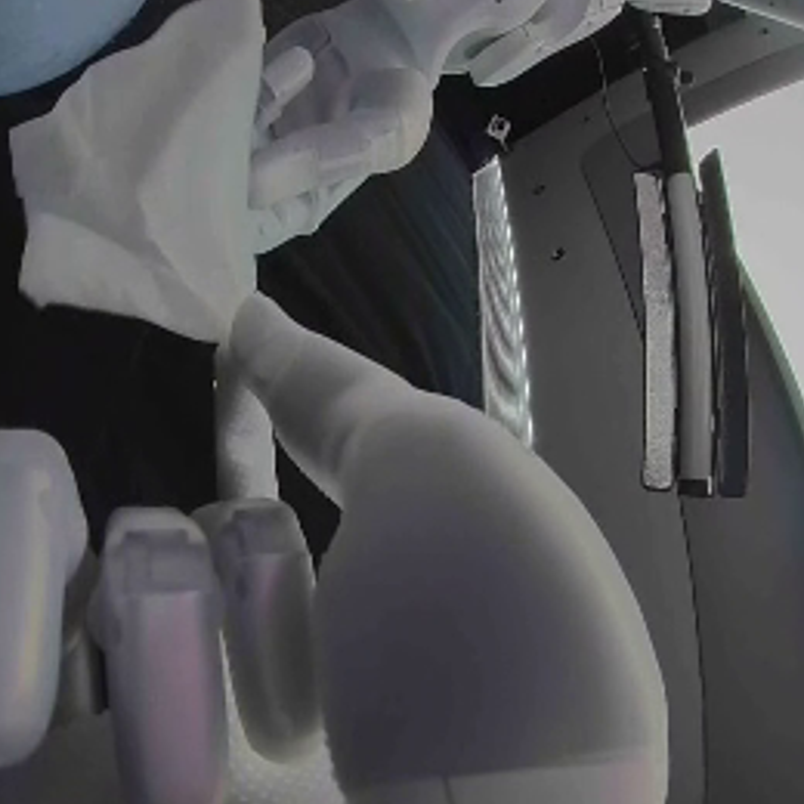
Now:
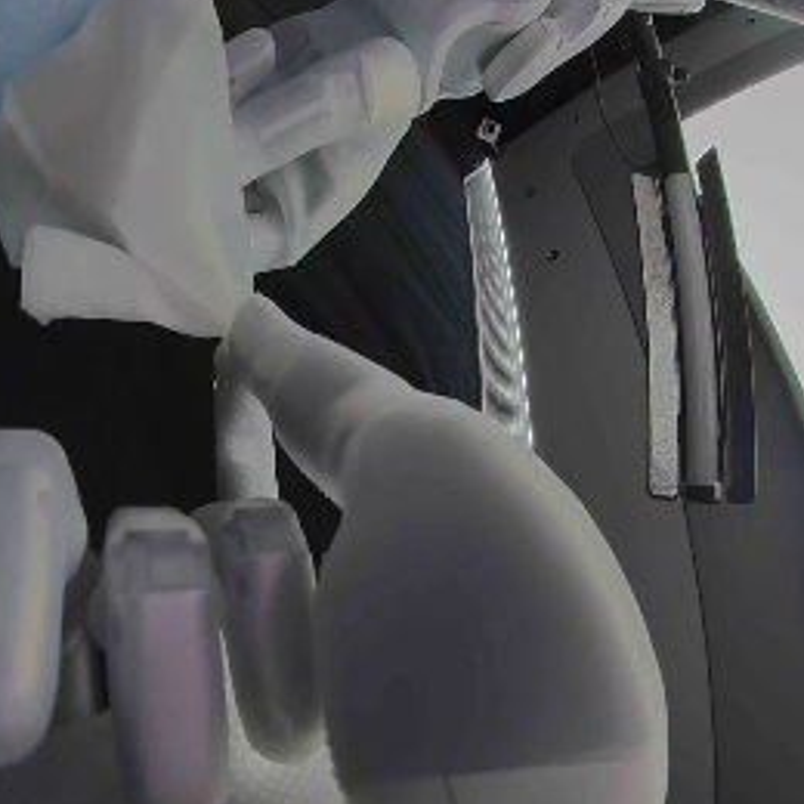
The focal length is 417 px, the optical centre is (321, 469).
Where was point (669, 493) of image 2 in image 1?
[662, 484]
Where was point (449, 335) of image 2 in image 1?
[452, 324]
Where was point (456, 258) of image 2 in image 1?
[460, 250]
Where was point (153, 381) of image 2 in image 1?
[157, 360]
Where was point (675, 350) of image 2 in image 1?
[673, 346]
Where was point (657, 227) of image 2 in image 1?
[657, 224]
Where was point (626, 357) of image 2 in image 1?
[627, 356]
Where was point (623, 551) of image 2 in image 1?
[619, 549]
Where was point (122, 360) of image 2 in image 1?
[127, 337]
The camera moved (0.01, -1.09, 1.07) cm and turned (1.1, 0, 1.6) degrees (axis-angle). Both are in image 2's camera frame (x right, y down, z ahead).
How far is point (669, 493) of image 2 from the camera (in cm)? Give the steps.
Same point in image 1: (662, 484)
Lens distortion: too large to triangulate
Depth ~ 40.1 cm
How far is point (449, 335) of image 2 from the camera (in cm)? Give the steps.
Same point in image 1: (452, 324)
Lens distortion: too large to triangulate
Depth ~ 170.4 cm
